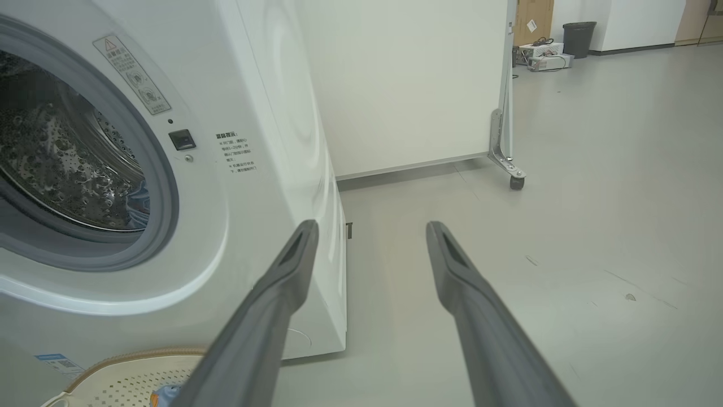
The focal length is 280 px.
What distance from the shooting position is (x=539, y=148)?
3.608ft

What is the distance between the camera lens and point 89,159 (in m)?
0.546

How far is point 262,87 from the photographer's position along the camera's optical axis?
0.953 ft

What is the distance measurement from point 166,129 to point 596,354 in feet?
2.316

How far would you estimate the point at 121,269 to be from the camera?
14.96 inches

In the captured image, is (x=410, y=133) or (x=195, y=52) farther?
(x=410, y=133)

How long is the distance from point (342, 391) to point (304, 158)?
0.398 m

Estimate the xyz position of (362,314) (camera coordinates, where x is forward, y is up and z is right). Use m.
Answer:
(0.596, -0.240, 0.007)

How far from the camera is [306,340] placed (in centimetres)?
47.2

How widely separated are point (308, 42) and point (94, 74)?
59.4 cm

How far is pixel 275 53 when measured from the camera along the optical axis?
358 mm

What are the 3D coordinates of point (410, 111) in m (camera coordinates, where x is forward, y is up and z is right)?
(0.872, 0.280, 0.160)

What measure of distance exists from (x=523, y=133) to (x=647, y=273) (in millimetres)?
829

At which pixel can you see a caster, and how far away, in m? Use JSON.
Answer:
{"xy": [514, 180], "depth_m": 0.877}

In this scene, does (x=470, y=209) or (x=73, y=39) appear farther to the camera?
(x=470, y=209)

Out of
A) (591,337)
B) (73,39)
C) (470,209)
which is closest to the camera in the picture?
(73,39)

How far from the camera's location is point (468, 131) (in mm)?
933

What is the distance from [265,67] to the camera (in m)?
0.313
